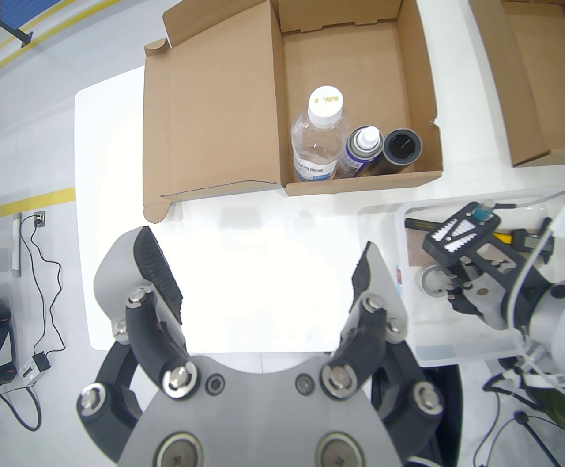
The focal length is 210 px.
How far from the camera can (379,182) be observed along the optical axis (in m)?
0.294

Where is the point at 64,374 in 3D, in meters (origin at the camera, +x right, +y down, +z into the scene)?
(-1.411, 0.959, 1.334)

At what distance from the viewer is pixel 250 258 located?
381mm

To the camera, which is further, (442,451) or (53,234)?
(53,234)

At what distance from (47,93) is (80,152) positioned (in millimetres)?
1913

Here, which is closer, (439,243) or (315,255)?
(439,243)

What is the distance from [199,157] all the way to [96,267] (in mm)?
334

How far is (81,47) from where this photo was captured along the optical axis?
143.5 centimetres

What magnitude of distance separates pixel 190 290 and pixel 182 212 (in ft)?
0.495

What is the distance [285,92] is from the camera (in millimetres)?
361

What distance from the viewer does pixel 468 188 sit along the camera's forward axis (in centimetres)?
31.8

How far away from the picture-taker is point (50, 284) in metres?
1.372

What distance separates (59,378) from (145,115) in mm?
1979

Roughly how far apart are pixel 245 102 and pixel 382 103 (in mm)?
226

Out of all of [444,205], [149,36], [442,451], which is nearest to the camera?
[444,205]

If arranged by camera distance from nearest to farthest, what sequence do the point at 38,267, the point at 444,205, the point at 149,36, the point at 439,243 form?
the point at 439,243 < the point at 444,205 < the point at 149,36 < the point at 38,267

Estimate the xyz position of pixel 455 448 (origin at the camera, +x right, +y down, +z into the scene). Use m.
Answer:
(0.628, 0.709, 0.608)

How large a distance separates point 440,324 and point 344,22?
0.533 metres

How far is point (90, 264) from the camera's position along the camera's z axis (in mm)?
445

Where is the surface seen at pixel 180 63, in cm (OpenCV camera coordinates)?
(-16.4, -32.4, 38.0)

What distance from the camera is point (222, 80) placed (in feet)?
1.128

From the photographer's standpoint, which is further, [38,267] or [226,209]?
[38,267]

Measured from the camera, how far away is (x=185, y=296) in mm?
403
